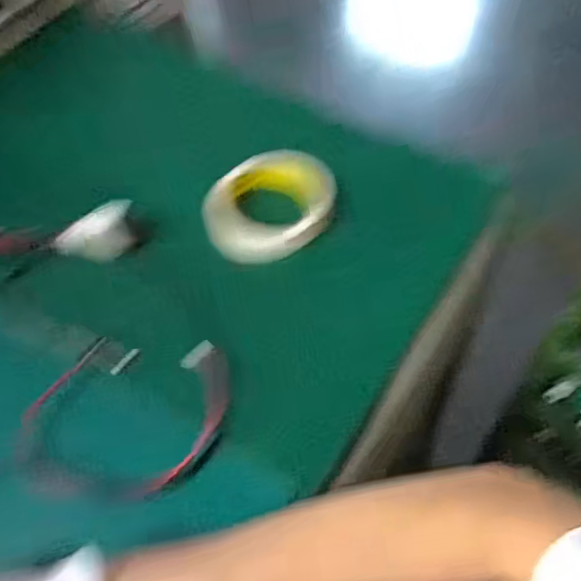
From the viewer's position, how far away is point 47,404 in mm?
447

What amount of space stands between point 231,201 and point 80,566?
0.303 meters

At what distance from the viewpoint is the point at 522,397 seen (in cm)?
66.2

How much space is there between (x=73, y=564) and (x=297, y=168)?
349 millimetres

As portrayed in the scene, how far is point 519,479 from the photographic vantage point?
1.087 feet

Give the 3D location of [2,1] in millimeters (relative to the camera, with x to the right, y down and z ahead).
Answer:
(-299, -300, 698)

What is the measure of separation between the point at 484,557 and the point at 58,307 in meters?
0.385

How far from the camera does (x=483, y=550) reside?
0.998 feet

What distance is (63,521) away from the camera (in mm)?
412

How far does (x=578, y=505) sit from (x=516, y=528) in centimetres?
4.1

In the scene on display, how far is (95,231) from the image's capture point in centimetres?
49.4

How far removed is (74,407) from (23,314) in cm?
10.1

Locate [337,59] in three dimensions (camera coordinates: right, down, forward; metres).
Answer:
(0.206, -0.860, 2.327)

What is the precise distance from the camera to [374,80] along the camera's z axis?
7.522ft

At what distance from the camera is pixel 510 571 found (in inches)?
11.44

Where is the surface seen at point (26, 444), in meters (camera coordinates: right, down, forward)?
(-0.185, 0.115, 0.435)

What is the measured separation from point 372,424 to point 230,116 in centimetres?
79.7

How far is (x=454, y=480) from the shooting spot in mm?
337
